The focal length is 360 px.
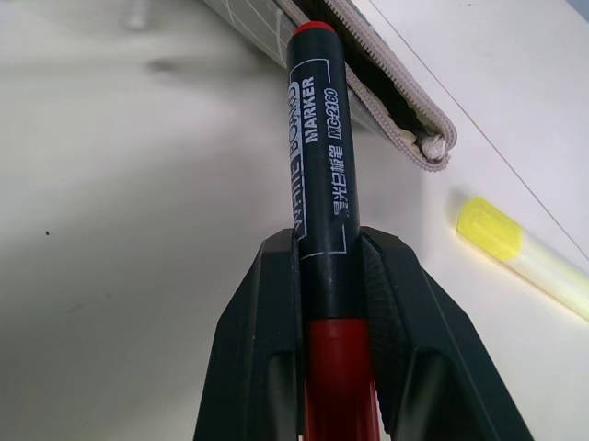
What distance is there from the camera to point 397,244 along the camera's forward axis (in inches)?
3.17

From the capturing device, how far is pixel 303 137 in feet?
0.32

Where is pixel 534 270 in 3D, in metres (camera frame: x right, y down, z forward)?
(0.165, 0.034, 0.242)

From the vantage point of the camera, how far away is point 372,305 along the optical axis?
0.253 feet

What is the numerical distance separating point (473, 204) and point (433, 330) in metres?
0.20

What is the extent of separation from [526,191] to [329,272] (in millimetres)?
290

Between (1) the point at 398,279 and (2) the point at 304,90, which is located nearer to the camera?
(1) the point at 398,279

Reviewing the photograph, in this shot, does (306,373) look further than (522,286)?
No

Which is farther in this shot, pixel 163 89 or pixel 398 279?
pixel 163 89

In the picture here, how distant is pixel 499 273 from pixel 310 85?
0.20m

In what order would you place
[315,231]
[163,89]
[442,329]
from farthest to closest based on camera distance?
[163,89]
[315,231]
[442,329]

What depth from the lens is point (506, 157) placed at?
12.38 inches

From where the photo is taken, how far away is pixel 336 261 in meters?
0.08

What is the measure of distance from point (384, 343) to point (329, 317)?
0.045 ft

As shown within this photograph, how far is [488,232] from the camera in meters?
0.23

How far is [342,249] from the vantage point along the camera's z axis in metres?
0.09

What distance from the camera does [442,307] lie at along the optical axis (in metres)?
0.07

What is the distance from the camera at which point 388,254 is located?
76 millimetres

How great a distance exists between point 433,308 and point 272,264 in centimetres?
3.2

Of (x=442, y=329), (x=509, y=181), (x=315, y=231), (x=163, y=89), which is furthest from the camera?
(x=509, y=181)

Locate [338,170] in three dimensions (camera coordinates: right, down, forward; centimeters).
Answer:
(1.2, -1.3, 9.3)

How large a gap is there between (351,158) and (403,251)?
1.21 inches

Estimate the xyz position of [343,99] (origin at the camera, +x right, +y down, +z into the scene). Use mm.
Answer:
(15, -34, 101)
